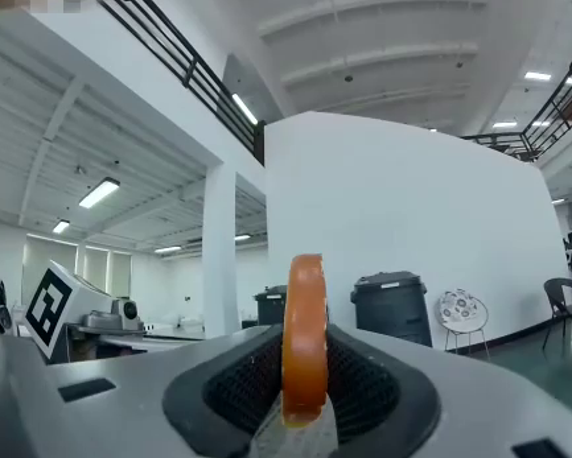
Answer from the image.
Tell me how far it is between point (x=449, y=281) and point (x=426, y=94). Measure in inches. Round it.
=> Around 243 inches.
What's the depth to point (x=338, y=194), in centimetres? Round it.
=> 243 centimetres.
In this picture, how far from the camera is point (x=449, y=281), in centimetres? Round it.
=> Point (x=449, y=281) sits about 170 centimetres away.
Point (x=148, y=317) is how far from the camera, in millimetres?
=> Looks like 5300 millimetres.
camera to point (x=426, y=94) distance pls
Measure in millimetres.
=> Maybe 4618 millimetres.
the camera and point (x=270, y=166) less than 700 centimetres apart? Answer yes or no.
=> Yes.
